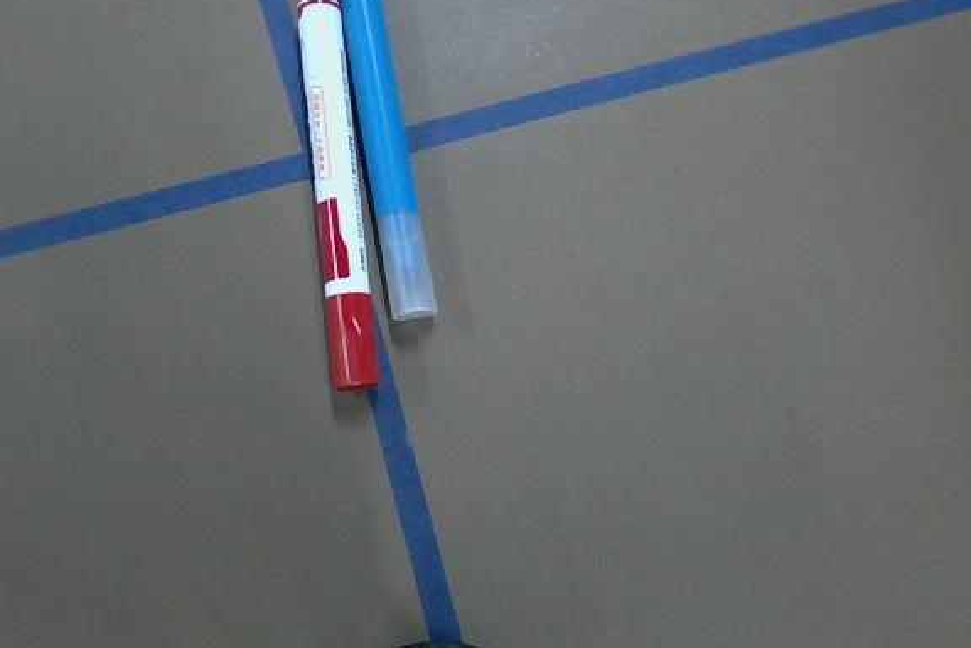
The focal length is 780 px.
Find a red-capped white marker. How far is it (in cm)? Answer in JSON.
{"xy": [339, 211], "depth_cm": 26.1}
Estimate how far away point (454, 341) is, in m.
0.268
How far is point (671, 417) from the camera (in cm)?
26.5
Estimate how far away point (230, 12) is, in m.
0.288
